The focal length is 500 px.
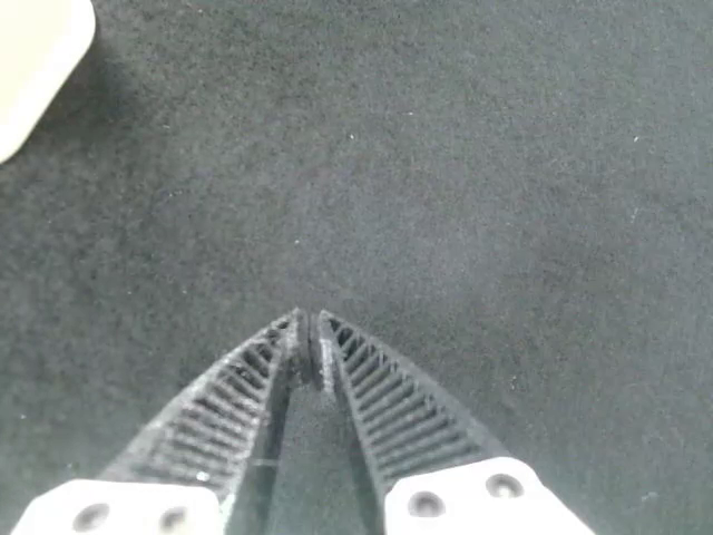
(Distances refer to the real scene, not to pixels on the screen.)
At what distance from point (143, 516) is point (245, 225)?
0.336 feet

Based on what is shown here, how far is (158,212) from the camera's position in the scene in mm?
157

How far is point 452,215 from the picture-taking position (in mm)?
183

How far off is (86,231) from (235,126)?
56 millimetres

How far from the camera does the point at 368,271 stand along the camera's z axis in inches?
6.77

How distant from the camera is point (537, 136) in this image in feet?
0.648

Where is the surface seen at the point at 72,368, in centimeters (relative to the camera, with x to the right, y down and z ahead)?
(-7.9, 3.1, 14.6)

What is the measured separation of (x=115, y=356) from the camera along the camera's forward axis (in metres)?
0.149

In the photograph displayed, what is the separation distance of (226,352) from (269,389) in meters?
0.056

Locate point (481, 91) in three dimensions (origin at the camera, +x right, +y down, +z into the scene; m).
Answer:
(0.050, -0.064, 0.193)

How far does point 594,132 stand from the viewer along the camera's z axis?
8.07 inches

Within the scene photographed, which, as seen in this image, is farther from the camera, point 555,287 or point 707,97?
point 707,97

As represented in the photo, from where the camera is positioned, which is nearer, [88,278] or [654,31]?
[88,278]

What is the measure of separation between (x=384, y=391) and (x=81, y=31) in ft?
0.446

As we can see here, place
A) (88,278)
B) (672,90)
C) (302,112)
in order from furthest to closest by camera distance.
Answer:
1. (672,90)
2. (302,112)
3. (88,278)

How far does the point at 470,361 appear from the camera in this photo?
0.178 meters

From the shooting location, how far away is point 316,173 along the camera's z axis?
17.2cm

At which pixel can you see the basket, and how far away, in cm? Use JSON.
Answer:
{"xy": [33, 67], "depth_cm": 14.6}
